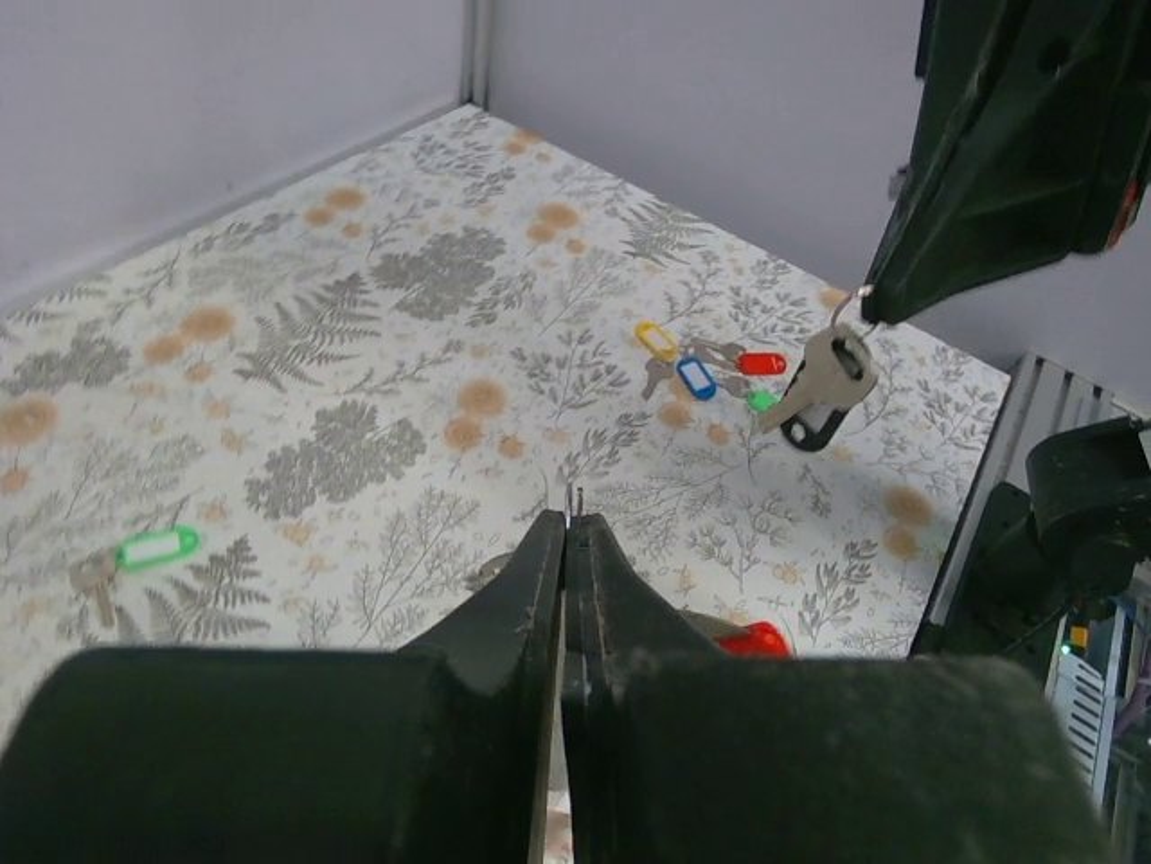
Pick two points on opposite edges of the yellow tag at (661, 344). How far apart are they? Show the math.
Physical size ≈ 4.6 cm
Opposite edges: (641, 323), (674, 357)
Size in the image = √((674 − 641)² + (357 − 323)²) = 47 px
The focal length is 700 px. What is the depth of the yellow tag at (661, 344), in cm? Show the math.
Distance from the camera = focal length × physical size ÷ size in the image = 700 × 4.6 ÷ 47 = 68.5 cm
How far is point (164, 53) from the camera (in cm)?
58.1
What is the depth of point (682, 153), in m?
0.81
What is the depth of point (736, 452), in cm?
57.4
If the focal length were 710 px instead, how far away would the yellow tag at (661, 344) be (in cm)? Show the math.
Distance from the camera = focal length × physical size ÷ size in the image = 710 × 4.6 ÷ 47 = 69.5 cm
